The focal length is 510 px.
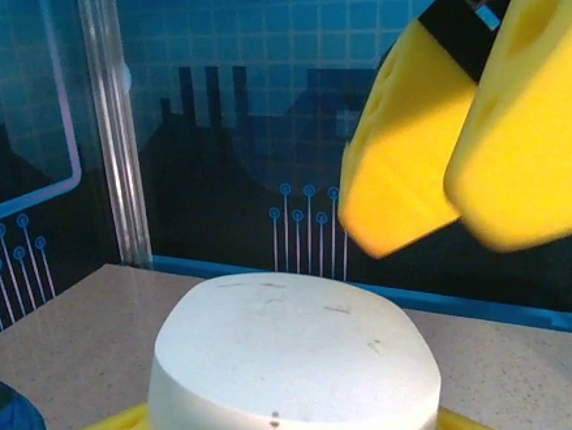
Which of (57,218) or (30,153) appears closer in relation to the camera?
(30,153)

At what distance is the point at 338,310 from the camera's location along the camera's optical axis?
84mm

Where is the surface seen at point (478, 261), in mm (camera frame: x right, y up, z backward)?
(258, -62, -676)

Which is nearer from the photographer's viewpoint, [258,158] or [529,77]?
[529,77]

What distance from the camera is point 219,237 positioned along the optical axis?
81.5cm

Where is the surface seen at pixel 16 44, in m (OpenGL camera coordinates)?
(-0.336, 0.211, -0.640)

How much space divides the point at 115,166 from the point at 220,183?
17.1cm

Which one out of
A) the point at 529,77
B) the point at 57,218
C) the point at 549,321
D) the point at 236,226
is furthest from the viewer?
the point at 236,226

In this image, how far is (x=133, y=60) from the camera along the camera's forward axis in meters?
0.759

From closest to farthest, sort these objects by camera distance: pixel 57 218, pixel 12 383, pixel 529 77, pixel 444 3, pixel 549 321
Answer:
pixel 529 77
pixel 444 3
pixel 12 383
pixel 549 321
pixel 57 218

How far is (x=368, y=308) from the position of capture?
0.087m

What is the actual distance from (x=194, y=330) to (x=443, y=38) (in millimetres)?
110

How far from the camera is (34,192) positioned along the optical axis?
2.236ft

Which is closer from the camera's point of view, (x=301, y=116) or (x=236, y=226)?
(x=301, y=116)

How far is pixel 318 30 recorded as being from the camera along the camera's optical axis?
65.5 cm

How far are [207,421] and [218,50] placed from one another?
704 millimetres

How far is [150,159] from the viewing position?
81.0cm

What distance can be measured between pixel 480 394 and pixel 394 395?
49.8cm

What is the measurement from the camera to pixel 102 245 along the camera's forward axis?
0.811m

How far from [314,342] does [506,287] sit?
672 mm

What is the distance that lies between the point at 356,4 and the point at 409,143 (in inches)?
21.61

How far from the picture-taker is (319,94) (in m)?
0.681

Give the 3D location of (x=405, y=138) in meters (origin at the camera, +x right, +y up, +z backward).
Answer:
(0.032, 0.020, -0.136)
